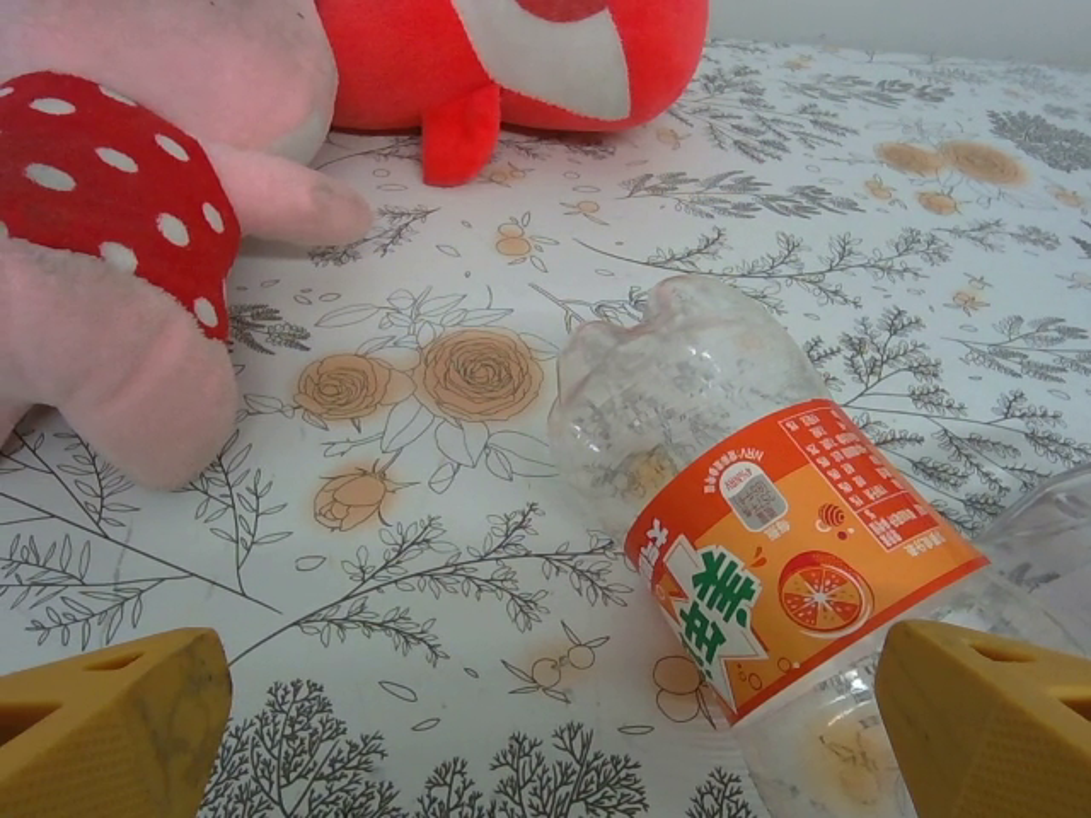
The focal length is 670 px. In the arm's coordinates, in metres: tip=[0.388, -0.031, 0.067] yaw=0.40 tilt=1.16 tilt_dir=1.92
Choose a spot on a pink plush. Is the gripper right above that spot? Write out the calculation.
Pink plush: at (164, 128)
Going straight down, the gripper lands at: (519, 767)
Error right in the image ≈ -0.102 m
Error up in the image ≈ 0.139 m
Image right, in the arm's axes = (cos(yaw), sin(yaw)) = (cos(0.40), sin(0.40)) = (0.921, 0.389)
Image up, in the arm's axes = (-sin(yaw), cos(yaw)) = (-0.389, 0.921)
Move = error right × image right + error up × image up = -0.102 × (0.921, 0.389) + 0.139 × (-0.389, 0.921) = (-0.148, 0.088) m
New position = tip + move = (0.388, -0.031) + (-0.148, 0.088) = (0.240, 0.057) m
Length of the move = √((-0.148)² + 0.088²) = 0.172 m
Lined up (within 0.02 m)? 0.172 ≥ 0.02, so no
